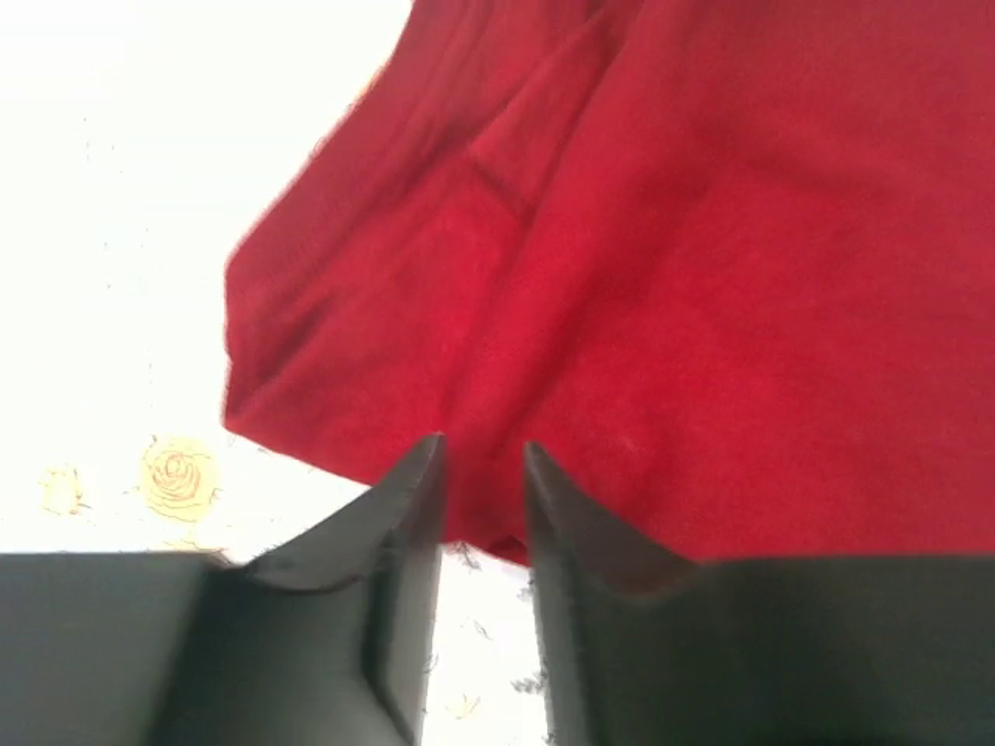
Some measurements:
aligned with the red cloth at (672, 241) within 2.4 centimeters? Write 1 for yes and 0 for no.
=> 0
